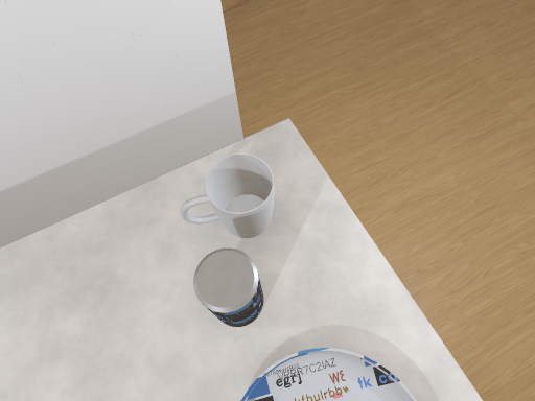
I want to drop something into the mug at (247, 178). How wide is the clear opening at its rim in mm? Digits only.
79
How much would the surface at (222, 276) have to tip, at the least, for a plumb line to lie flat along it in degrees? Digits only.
90
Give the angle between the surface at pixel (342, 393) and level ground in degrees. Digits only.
0
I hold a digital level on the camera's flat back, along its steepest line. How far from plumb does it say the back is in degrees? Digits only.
65
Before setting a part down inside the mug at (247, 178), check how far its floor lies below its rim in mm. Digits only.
99
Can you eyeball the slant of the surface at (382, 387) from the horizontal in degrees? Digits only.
20
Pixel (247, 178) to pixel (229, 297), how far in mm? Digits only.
192
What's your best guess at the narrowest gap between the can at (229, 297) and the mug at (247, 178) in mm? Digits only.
46
